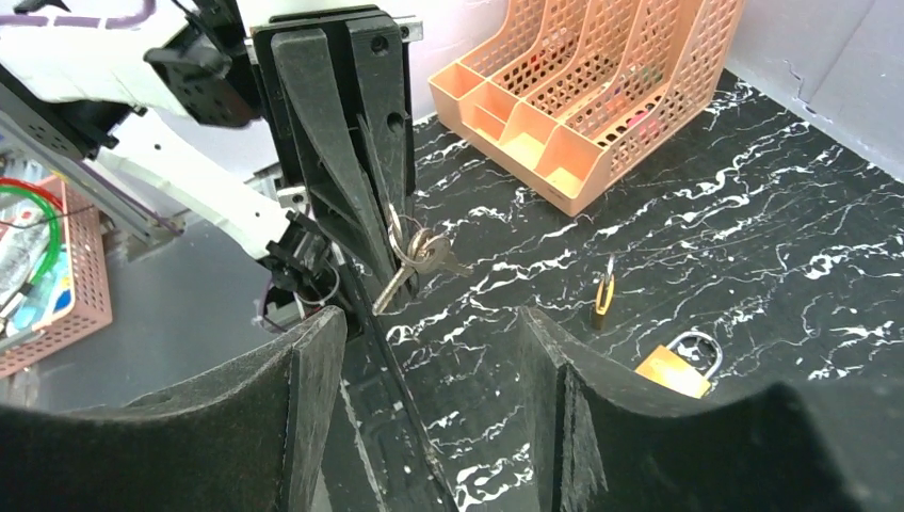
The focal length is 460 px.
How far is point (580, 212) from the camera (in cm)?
67.7
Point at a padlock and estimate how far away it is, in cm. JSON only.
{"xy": [663, 367], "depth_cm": 52.3}
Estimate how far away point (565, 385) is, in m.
0.087
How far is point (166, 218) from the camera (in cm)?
82.4
